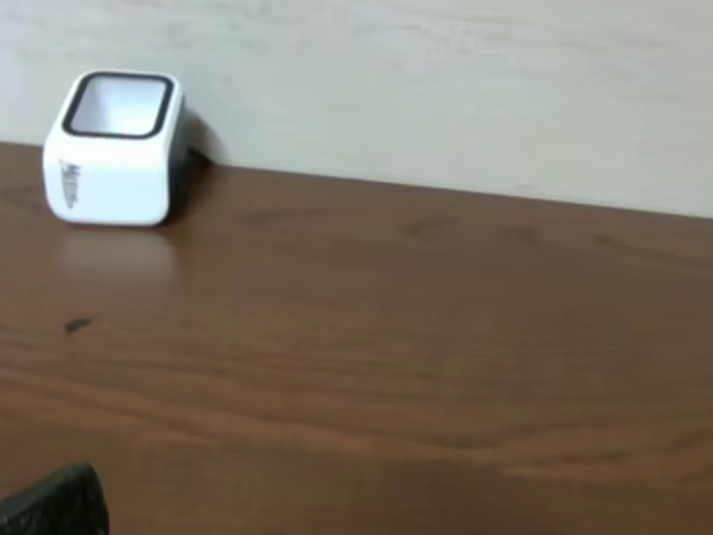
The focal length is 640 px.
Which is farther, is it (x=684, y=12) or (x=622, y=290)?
(x=684, y=12)

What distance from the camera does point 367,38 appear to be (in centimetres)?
55.0

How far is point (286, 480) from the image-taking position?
30.1 centimetres

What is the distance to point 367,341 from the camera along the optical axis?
15.63 inches

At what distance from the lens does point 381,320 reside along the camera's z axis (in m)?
0.417

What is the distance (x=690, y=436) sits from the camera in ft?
1.098

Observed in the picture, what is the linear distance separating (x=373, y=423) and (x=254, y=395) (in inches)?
2.62

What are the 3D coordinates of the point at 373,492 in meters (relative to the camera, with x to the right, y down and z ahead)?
(0.008, 0.105, 0.297)

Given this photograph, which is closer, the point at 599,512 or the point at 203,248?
the point at 599,512

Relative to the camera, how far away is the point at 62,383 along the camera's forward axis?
35.3 cm

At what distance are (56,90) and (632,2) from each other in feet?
1.665

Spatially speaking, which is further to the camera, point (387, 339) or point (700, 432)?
point (387, 339)

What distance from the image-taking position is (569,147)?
1.878 ft

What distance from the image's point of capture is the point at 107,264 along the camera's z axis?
458 millimetres

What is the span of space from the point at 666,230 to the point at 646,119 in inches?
3.97

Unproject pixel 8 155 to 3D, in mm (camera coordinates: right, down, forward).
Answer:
(-310, -100, 607)

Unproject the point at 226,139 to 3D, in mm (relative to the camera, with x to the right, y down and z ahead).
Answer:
(-118, -118, 611)

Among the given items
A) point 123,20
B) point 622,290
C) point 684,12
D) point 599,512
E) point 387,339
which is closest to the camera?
point 599,512

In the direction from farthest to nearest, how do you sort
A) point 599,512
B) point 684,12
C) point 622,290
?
point 684,12, point 622,290, point 599,512

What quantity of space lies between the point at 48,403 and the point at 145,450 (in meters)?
0.064

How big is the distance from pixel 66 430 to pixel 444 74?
40.3 cm

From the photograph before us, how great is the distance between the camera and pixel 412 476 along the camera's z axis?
30.6 centimetres

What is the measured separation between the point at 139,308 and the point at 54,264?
0.273ft
